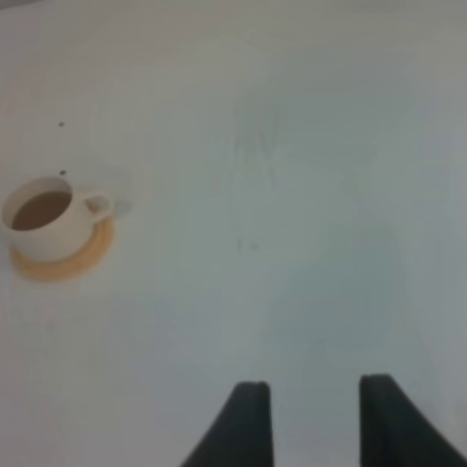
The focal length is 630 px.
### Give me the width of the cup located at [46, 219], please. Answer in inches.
2.3 in

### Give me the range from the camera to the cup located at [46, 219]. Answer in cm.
47.2 cm

